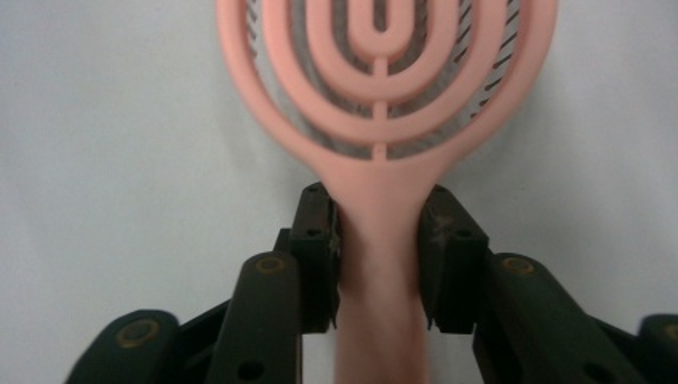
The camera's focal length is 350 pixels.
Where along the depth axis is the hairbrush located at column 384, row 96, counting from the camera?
About 8.2 centimeters.

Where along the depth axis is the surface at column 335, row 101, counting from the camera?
About 8.8 centimeters.

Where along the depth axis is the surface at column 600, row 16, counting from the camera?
About 10.7 centimeters.

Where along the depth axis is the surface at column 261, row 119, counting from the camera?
About 8.1 centimeters.

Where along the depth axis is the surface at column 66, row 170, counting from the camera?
About 10.8 centimeters.

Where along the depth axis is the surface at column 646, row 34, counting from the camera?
About 10.7 centimeters.

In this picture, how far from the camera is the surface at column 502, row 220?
About 10.8 centimeters.

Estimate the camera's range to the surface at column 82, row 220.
About 10.9 centimeters.

